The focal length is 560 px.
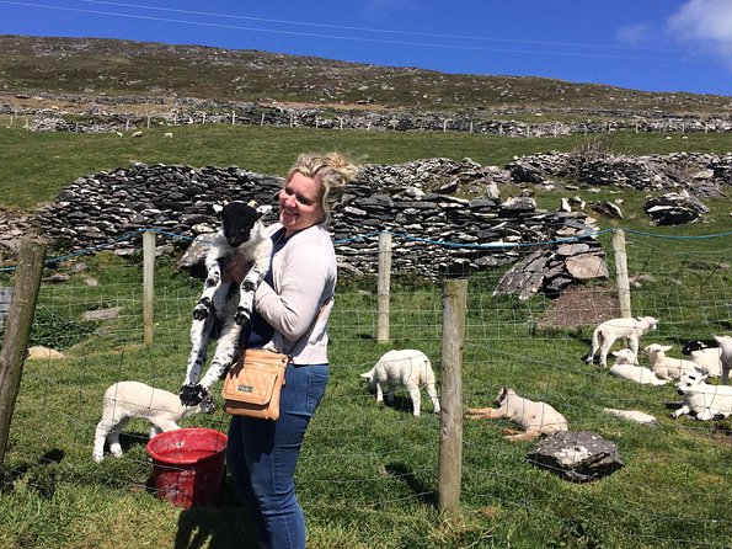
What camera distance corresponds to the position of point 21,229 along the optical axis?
16.8 metres

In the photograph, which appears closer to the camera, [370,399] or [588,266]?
[370,399]

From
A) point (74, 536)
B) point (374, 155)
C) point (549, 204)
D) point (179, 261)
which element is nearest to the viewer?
point (74, 536)

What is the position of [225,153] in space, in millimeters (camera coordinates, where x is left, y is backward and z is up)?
(6555, -25784, 5658)

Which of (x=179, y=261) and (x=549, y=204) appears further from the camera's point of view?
(x=549, y=204)

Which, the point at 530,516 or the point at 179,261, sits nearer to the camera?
the point at 530,516

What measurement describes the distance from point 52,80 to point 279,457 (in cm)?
8030

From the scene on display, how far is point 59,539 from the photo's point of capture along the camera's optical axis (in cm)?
369

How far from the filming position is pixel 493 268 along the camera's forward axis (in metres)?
14.1

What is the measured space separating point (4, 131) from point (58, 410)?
32820mm

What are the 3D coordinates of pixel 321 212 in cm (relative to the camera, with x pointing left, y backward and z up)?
(23, -293, 33)

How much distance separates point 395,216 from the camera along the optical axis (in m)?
15.4

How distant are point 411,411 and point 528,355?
323 cm

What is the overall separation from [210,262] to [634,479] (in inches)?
166

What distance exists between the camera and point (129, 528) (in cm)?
384

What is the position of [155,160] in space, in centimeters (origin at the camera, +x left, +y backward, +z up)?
(909, -2378, 492)

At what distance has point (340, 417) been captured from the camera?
6.18 m

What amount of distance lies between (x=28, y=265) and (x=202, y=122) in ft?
122

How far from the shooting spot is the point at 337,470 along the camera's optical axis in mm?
4808

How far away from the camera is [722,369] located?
7673 millimetres

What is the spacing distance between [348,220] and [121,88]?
207ft

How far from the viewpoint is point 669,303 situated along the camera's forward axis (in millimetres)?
11627

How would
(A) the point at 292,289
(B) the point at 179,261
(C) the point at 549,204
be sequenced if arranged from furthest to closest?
(C) the point at 549,204, (B) the point at 179,261, (A) the point at 292,289
